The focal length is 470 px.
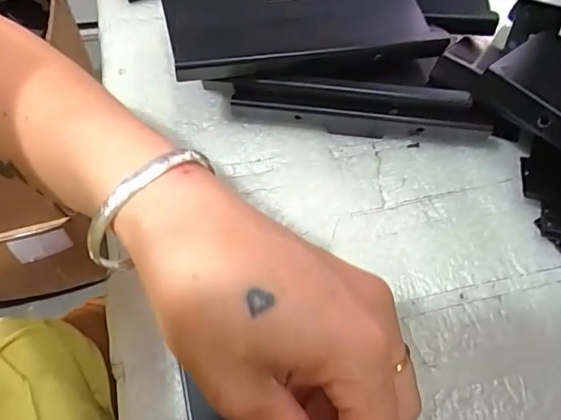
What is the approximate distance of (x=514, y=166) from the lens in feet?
1.02

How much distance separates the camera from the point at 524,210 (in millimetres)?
293

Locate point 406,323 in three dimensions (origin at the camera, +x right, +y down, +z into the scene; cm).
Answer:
(7.0, 6.3, 26.0)

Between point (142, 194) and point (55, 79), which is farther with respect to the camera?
point (55, 79)

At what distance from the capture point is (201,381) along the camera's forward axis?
0.15 meters

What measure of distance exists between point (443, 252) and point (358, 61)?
0.419ft

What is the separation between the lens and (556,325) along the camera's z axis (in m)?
0.26

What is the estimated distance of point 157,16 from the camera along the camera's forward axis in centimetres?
36.7

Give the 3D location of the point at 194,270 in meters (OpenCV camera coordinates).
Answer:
(-0.027, 0.019, 0.144)

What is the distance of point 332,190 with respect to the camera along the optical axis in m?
0.30

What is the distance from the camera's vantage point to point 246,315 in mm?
140

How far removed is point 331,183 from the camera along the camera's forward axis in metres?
0.30

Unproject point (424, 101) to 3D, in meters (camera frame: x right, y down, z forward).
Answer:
(0.089, -0.068, 0.289)

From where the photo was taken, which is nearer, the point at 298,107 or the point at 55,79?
the point at 55,79

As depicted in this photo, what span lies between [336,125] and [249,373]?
0.662ft

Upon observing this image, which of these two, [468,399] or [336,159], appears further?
[336,159]

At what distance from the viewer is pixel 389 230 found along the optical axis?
0.938 feet

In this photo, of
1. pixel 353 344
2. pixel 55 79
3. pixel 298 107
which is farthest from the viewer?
pixel 298 107

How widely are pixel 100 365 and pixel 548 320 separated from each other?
1.030 feet

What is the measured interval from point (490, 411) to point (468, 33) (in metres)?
0.25

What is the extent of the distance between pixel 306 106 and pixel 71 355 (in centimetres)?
24.8

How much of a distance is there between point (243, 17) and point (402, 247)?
0.576 feet

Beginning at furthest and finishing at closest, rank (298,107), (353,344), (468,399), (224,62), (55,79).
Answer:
(298,107), (224,62), (468,399), (55,79), (353,344)
